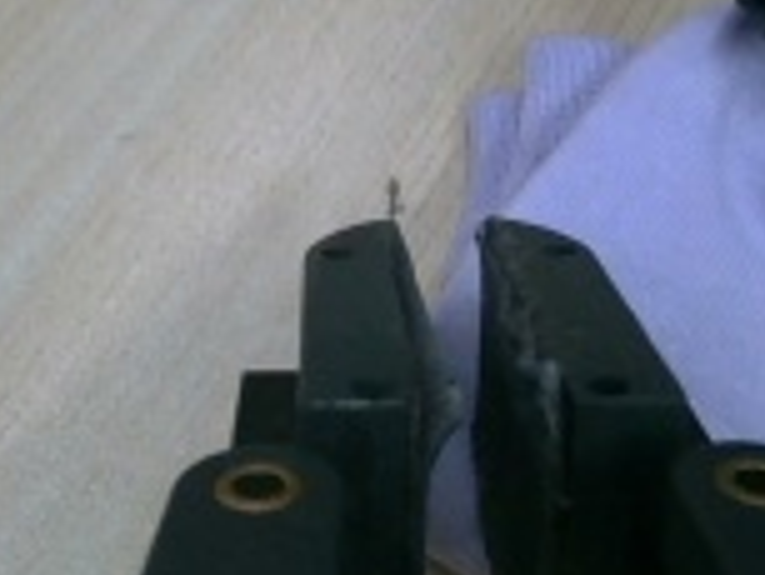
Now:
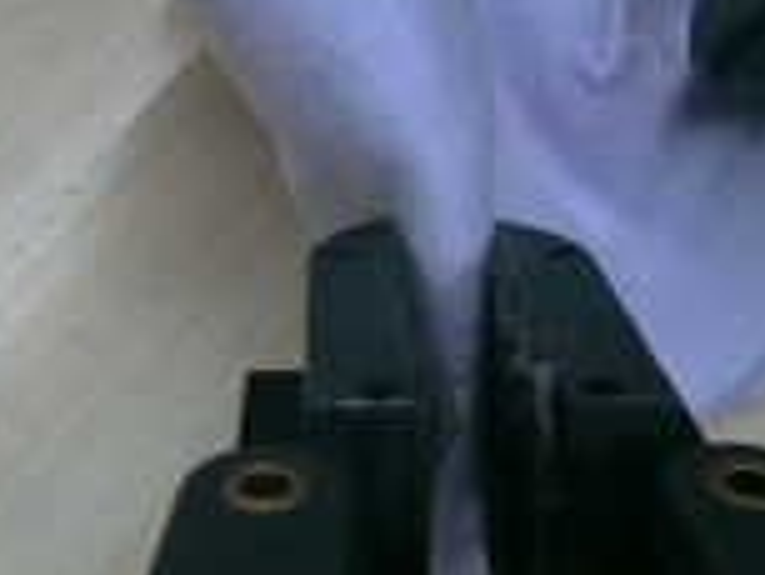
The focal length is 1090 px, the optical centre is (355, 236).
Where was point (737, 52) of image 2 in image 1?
moved
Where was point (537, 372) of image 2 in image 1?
on the gripper
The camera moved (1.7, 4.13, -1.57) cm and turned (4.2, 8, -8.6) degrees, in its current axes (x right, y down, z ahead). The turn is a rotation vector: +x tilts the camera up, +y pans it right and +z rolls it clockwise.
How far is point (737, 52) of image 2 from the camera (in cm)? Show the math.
Same point in image 1: it moved, so can't triangulate
Depth ≈ 11.3 cm
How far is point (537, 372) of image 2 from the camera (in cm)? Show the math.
Same point in image 1: it moves with the camera, so can't triangulate
Depth ≈ 7.8 cm
